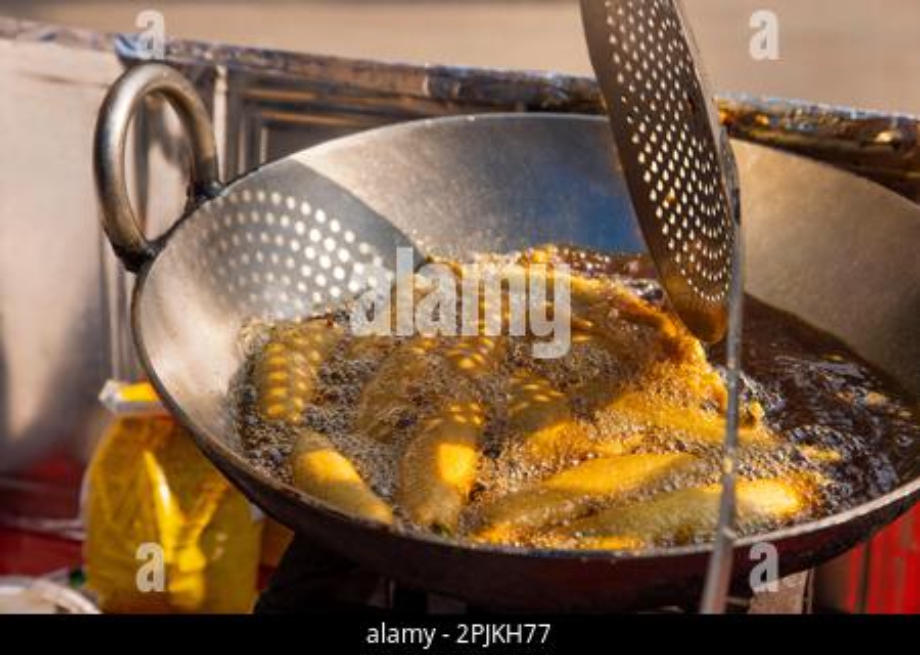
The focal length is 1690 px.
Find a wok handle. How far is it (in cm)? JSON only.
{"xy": [115, 154], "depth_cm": 89.8}
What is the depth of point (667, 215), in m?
0.95
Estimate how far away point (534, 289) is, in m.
1.03
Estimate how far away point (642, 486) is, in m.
0.89
